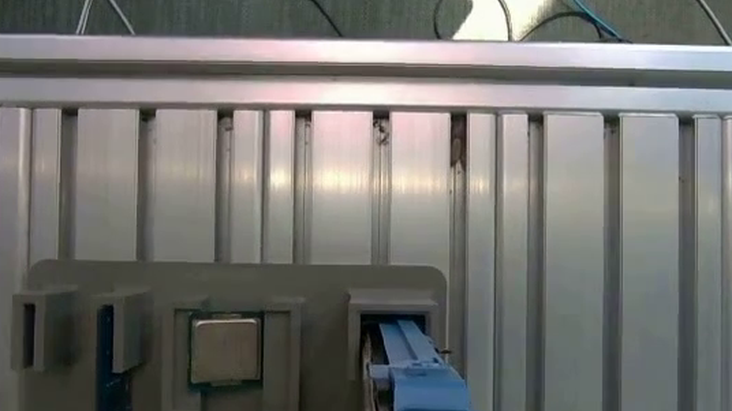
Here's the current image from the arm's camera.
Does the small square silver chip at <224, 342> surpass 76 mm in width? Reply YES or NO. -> NO
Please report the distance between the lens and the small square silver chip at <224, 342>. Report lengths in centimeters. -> 25.5
